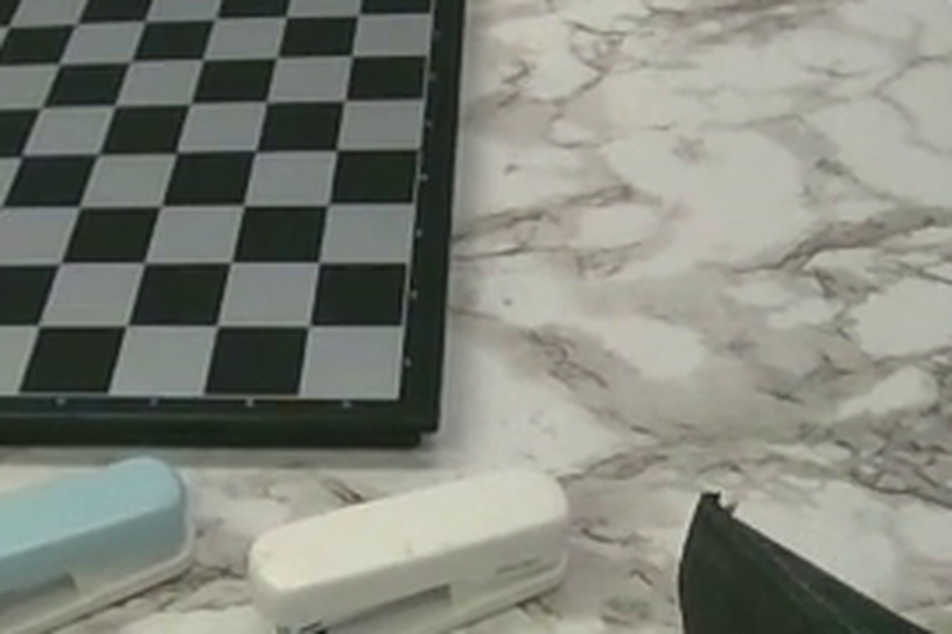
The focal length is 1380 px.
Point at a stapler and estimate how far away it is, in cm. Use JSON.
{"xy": [369, 579], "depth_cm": 41.6}
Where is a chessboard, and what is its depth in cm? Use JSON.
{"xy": [127, 204], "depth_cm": 58.4}
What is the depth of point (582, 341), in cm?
53.4
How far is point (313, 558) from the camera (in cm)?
41.4
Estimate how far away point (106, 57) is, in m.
0.664
